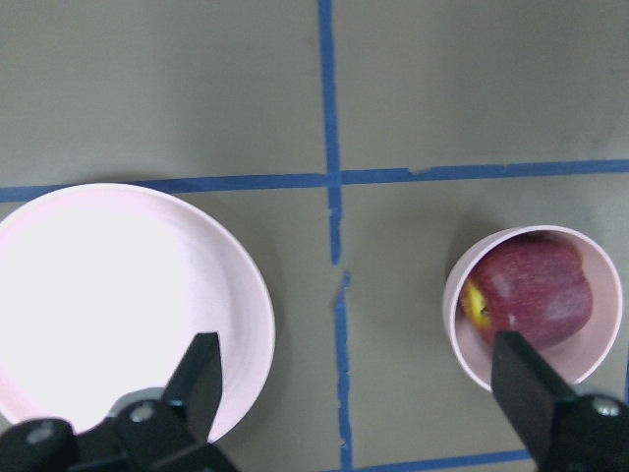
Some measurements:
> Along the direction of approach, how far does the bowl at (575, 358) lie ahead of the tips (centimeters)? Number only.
15.3
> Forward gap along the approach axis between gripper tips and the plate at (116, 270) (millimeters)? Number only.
152
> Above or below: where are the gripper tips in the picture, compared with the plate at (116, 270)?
below
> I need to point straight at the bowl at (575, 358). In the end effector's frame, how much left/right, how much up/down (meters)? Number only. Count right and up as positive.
0.162, -0.081
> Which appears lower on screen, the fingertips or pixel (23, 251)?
the fingertips
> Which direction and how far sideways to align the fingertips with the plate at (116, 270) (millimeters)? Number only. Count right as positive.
-156
